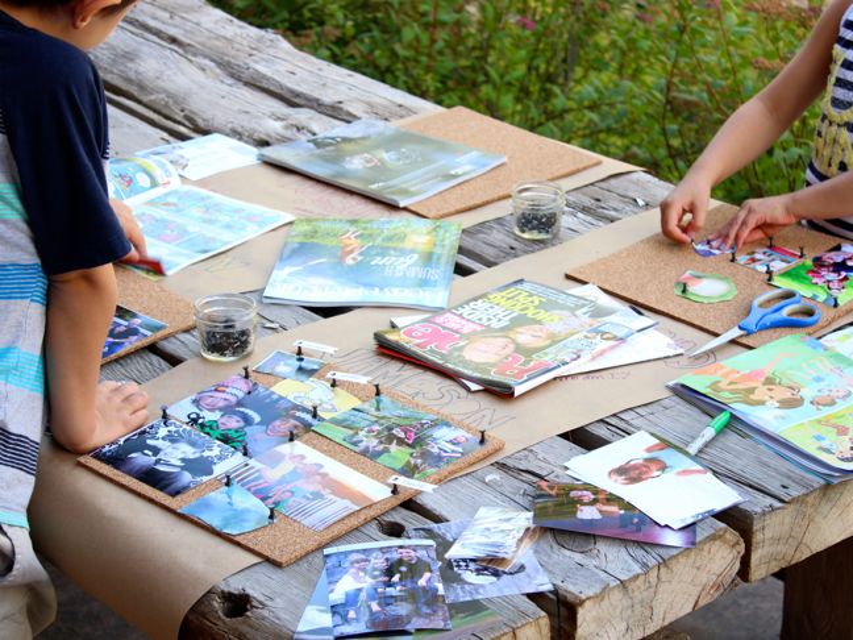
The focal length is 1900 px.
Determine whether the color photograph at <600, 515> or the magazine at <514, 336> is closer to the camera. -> The color photograph
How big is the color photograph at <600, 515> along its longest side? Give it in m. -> 0.15 m
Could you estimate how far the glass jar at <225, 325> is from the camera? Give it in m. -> 2.00 m
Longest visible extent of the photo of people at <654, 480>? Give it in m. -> 0.17 m
